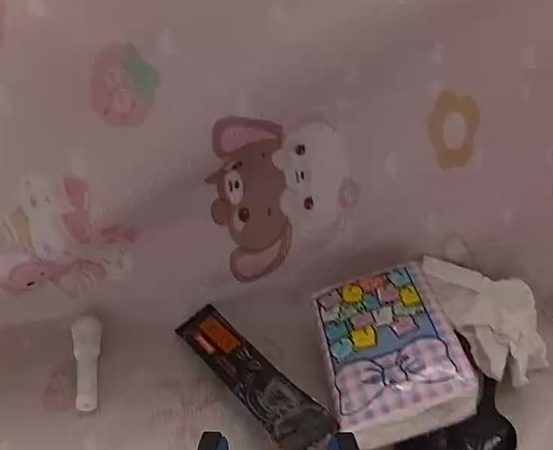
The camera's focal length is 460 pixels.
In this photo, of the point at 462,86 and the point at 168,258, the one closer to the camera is the point at 462,86.
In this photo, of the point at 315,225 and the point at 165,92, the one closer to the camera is the point at 165,92.
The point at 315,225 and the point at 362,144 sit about 4 centimeters from each other.
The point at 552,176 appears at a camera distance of 20 centimeters.
